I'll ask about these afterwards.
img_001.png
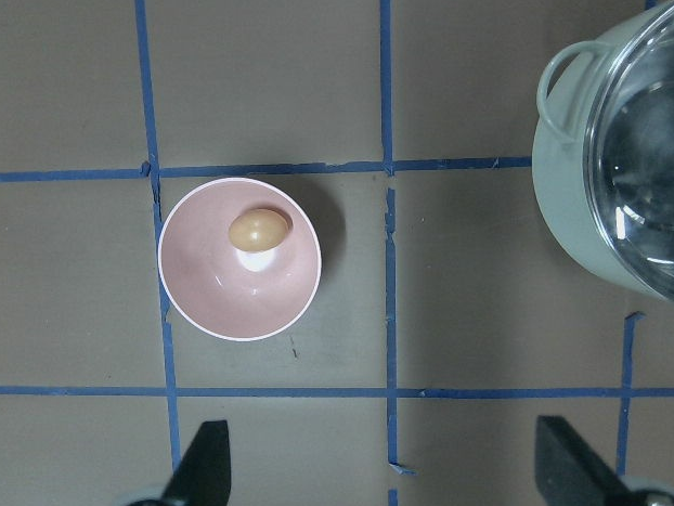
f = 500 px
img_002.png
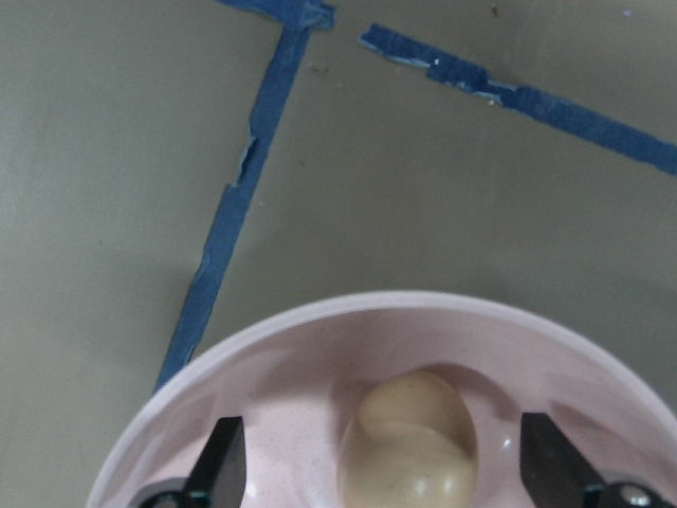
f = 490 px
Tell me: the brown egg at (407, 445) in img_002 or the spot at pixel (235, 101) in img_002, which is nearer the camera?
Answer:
The brown egg at (407, 445) in img_002 is the nearer one.
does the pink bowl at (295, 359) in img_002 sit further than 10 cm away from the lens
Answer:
Yes
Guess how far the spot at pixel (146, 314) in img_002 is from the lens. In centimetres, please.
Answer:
I'd estimate 17.5 cm.
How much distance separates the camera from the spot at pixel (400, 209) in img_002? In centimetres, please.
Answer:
17.1 cm from the camera.
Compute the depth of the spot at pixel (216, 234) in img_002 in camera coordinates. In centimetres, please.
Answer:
Somewhere near 17.2 cm.
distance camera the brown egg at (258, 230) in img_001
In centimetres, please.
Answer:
I'd say 48.3 cm.
